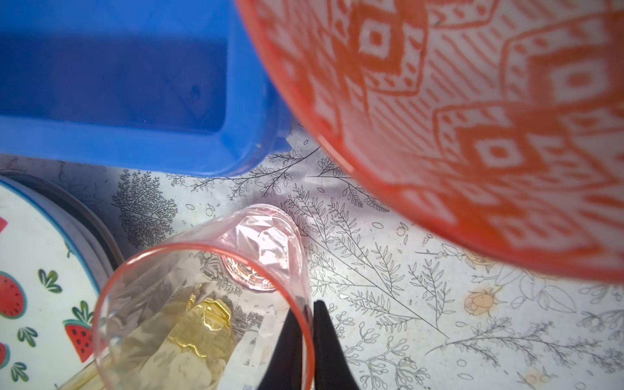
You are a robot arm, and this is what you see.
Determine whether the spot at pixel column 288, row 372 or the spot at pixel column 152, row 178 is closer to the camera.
spot at pixel column 288, row 372
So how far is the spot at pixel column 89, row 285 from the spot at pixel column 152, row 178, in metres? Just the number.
0.085
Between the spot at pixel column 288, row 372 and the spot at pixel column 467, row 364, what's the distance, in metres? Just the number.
0.181
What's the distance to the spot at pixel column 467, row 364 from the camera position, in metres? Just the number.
0.165
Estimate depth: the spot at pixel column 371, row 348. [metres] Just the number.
0.174
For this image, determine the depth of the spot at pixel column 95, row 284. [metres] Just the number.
0.145
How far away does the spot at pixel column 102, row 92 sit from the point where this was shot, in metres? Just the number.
0.166
